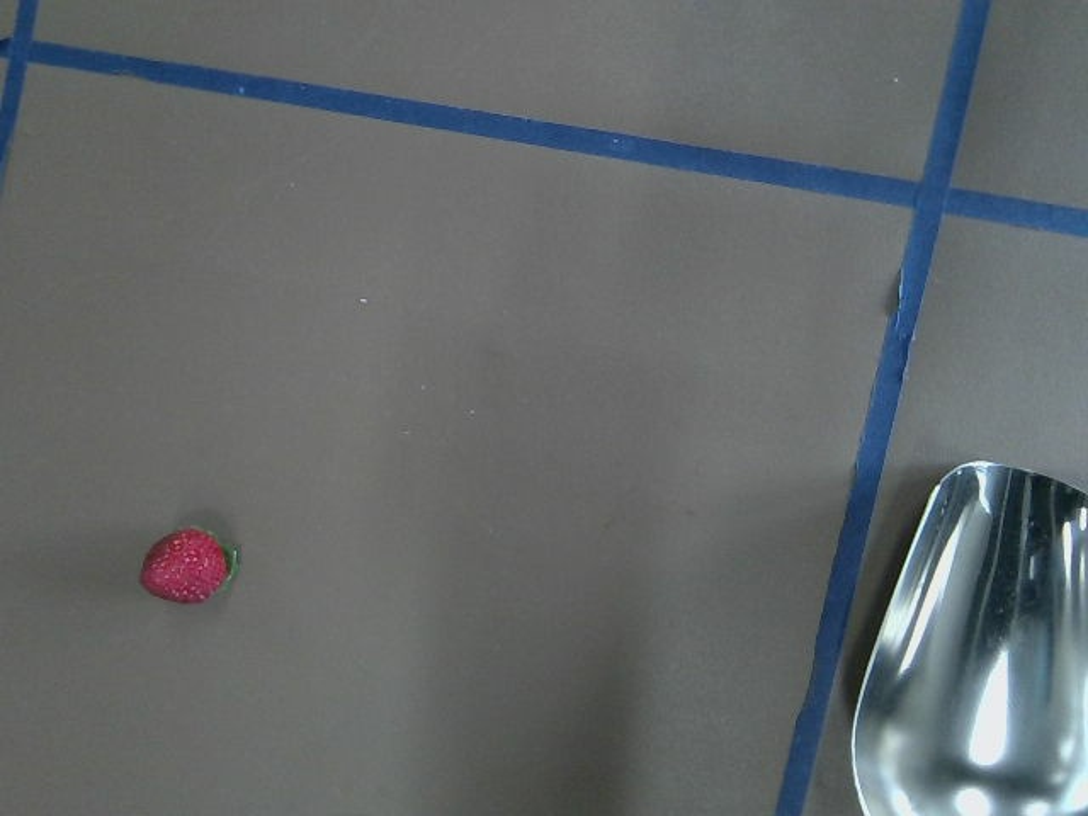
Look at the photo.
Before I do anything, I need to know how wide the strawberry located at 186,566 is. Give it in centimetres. I'd estimate 3.4 centimetres.
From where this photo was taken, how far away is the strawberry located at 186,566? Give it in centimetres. Depth: 32.0 centimetres.
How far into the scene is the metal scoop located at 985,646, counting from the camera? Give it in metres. It's roughly 0.280 metres from the lens.
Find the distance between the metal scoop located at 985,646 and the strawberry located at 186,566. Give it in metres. It comes to 0.306 metres.
